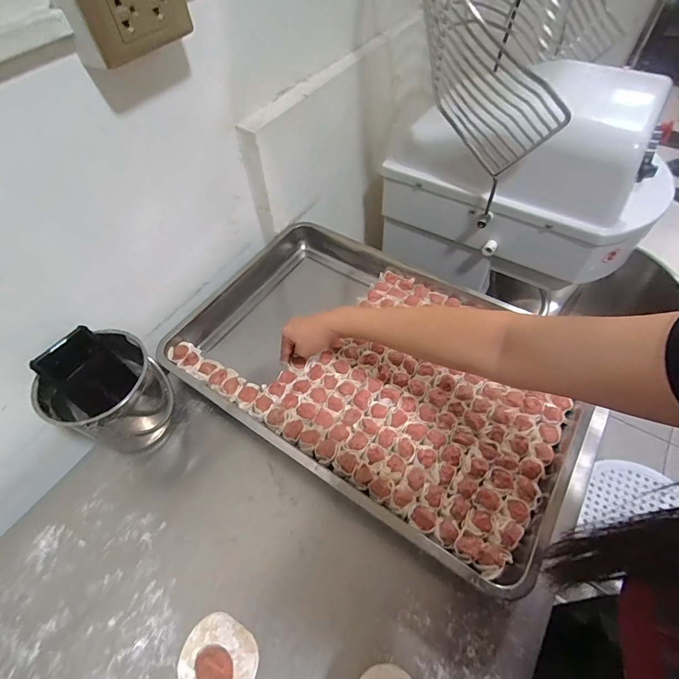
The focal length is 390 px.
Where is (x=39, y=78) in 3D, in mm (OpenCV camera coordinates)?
(-319, -278, 412)

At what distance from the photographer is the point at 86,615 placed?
44.3cm

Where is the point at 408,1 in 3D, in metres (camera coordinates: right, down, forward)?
(0.142, -0.697, 0.799)

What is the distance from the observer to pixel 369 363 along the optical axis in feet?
1.951

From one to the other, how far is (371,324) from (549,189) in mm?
457

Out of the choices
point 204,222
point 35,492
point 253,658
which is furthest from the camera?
point 204,222

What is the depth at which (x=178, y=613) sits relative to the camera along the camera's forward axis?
44.3 centimetres

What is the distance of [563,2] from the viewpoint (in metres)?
0.770

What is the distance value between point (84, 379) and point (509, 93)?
2.446ft

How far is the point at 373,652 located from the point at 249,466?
26.2 centimetres

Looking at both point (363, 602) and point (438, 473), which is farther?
point (438, 473)

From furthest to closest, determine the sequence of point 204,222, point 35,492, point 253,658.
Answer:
point 204,222 → point 35,492 → point 253,658

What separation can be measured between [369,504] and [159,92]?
577 mm

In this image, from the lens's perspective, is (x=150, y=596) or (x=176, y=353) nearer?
(x=150, y=596)

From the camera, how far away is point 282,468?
0.547 meters

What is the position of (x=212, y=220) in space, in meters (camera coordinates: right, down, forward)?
(-0.208, -0.196, 0.638)

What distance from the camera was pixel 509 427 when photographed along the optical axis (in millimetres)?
529

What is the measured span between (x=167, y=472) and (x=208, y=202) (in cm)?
41.3

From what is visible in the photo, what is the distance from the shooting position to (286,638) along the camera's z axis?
0.430 meters

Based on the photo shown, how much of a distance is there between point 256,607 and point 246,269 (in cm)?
54.4

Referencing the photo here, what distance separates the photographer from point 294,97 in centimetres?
65.4

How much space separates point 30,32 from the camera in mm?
358

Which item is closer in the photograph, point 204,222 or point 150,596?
point 150,596
